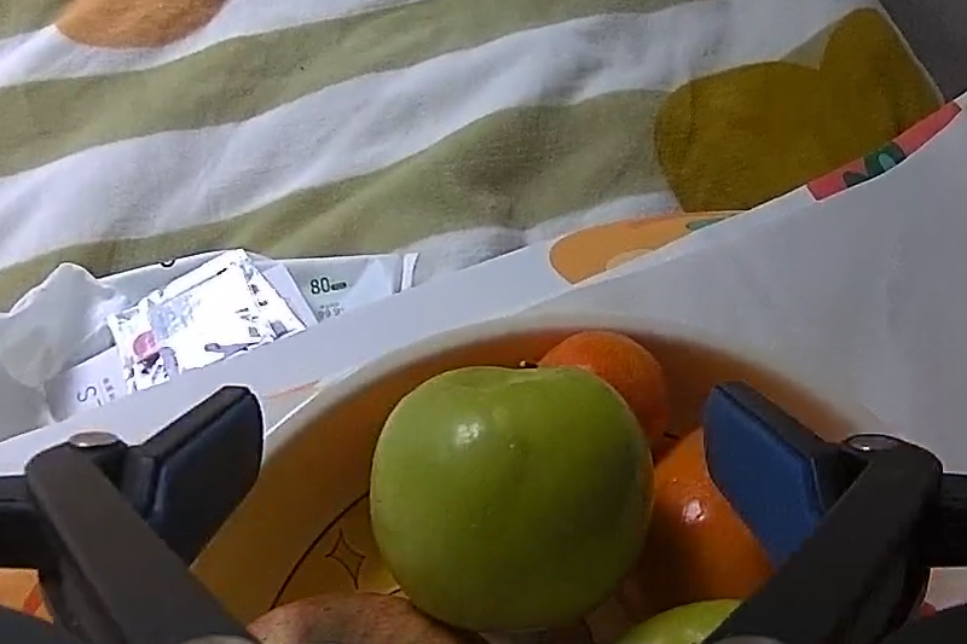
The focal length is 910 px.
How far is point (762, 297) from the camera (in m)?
0.274
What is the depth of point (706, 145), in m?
0.550
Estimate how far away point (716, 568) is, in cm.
17.2
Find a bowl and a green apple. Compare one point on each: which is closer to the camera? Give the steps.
Bowl: pixel (305, 435), depth ≈ 20.1 cm
Green apple: pixel (510, 495), depth ≈ 14.5 cm
Comparison: 14.5 < 20.1
Closer: green apple
